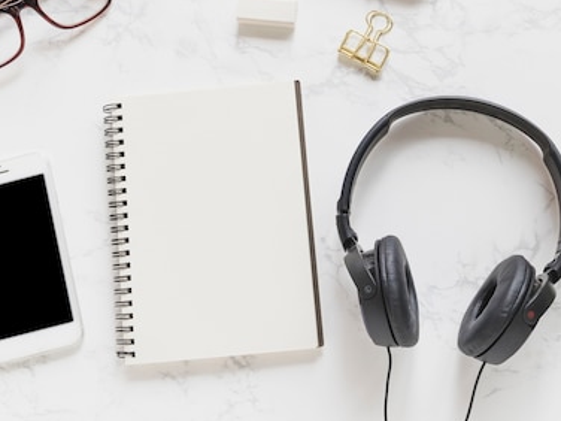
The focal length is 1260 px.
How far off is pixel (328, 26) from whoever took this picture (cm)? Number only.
91.1

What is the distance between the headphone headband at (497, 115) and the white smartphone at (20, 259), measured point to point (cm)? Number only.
35.9

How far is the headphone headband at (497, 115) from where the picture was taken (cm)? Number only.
86.9

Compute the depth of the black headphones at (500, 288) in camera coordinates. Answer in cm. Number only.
82.0

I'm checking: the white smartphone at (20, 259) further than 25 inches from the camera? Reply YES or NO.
YES

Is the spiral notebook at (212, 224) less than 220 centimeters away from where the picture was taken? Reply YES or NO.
YES

